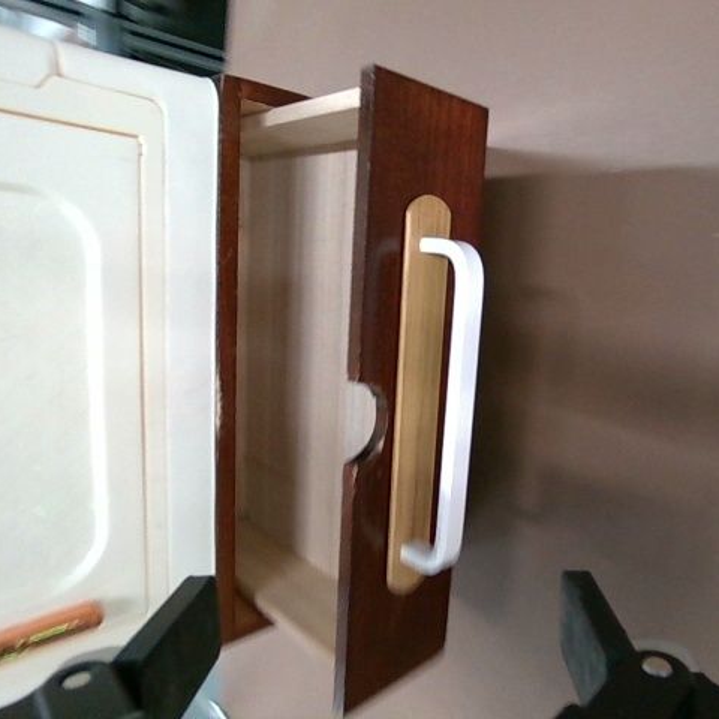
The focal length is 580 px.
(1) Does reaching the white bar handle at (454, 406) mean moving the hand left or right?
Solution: right
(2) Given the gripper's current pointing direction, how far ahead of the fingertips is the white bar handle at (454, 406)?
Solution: 5 inches
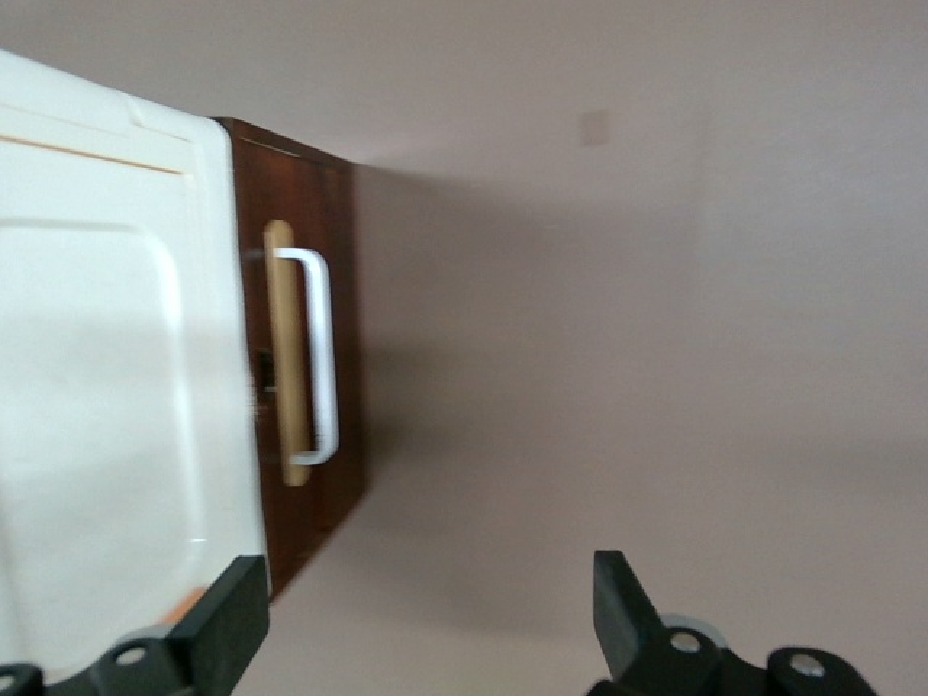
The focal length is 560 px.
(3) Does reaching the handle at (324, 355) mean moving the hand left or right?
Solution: left
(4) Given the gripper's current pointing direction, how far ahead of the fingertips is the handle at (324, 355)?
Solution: 11 inches
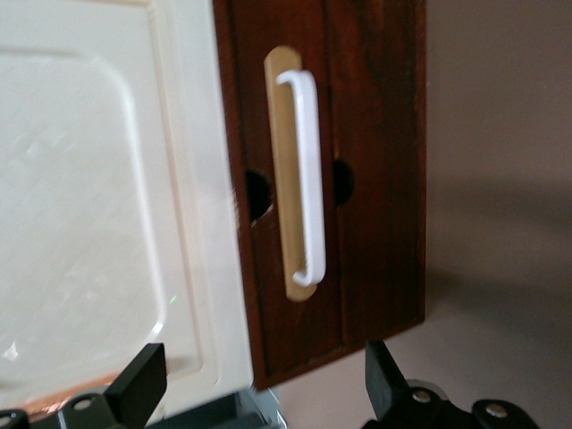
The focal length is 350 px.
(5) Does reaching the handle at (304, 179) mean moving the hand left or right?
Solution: right
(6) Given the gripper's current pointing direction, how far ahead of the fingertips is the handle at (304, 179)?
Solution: 4 inches
